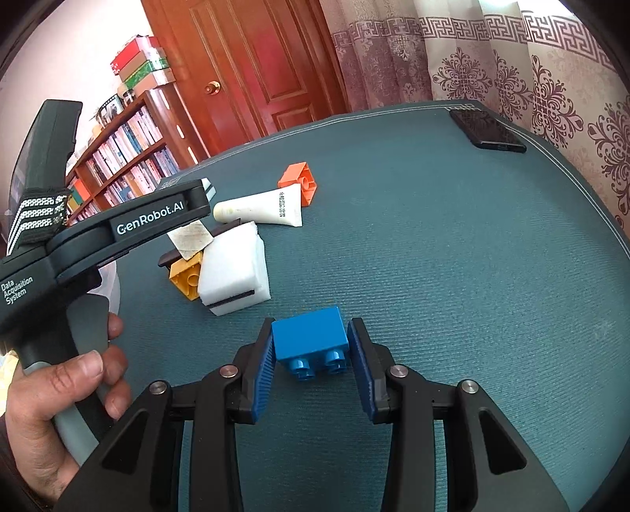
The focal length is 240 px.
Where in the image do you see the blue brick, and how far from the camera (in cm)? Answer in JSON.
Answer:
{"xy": [309, 339], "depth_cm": 9.9}

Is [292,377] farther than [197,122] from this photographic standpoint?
No

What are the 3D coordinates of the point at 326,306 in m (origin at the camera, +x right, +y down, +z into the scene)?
(0.009, 0.027, 0.148)

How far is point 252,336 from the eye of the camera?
5.86 inches

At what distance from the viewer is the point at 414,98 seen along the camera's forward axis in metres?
0.424

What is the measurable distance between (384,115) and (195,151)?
1.022m

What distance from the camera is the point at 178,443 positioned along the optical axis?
55 mm

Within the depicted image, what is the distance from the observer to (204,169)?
0.440m

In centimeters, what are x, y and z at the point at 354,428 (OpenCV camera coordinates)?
(2.1, 8.0, 9.5)

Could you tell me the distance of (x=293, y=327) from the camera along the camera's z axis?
10.4 centimetres

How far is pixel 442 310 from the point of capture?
0.120 m

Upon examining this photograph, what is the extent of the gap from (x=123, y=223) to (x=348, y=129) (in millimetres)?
359

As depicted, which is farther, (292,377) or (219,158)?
(219,158)

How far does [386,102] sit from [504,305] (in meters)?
0.532

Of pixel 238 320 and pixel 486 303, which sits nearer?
pixel 486 303

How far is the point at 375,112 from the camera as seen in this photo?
1.253 feet

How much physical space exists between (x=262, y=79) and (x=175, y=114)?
0.450m

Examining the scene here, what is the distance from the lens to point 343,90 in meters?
0.874
